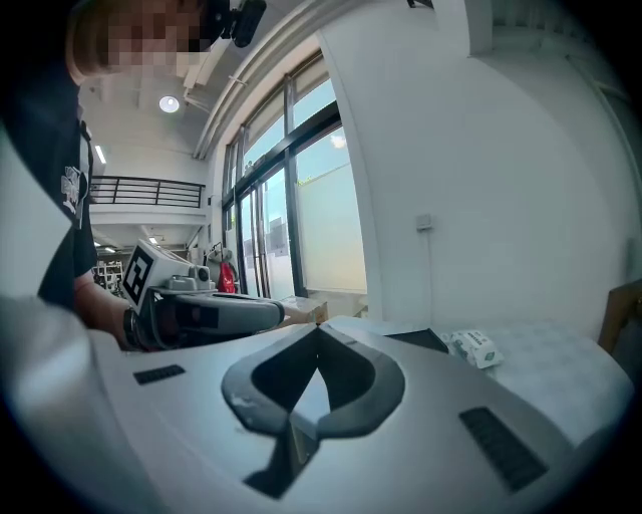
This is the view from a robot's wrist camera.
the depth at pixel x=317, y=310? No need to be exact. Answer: Around 47 inches
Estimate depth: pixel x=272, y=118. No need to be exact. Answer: Around 84 inches
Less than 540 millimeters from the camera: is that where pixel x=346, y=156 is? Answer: No
